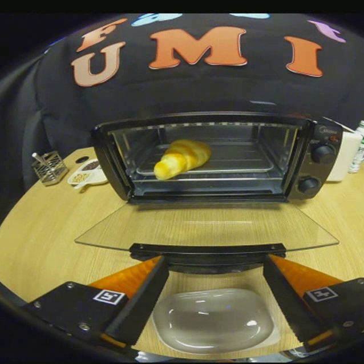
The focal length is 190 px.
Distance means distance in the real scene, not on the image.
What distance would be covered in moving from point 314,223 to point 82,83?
114.5cm

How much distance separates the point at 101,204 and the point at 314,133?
0.43 m

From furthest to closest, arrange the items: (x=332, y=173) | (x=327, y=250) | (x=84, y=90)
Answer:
(x=84, y=90) > (x=332, y=173) > (x=327, y=250)

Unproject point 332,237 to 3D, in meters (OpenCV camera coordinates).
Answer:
(0.265, 0.111, 0.240)

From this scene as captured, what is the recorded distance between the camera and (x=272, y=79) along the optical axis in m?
0.62

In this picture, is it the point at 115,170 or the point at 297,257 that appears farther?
the point at 115,170

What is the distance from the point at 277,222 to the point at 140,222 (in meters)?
0.25

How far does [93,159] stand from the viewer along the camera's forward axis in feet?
2.08

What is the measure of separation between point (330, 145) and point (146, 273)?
0.29 meters

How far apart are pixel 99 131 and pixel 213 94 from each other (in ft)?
2.08

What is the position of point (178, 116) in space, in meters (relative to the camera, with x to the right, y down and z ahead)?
(-0.008, -0.098, 0.231)

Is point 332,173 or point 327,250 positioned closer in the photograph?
point 327,250

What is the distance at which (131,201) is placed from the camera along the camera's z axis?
1.150ft

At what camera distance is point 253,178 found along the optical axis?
29.8 cm

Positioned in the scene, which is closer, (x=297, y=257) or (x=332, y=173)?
(x=297, y=257)

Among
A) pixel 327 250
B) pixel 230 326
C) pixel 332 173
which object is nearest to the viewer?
pixel 230 326

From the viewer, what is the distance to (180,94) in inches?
29.40

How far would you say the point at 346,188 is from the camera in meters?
0.34

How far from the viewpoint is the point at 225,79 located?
0.66 metres

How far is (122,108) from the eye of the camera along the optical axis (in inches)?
32.51

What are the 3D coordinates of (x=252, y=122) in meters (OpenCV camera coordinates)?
(0.089, -0.092, 0.222)

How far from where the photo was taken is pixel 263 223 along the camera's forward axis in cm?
29.9

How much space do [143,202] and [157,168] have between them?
9.8 centimetres
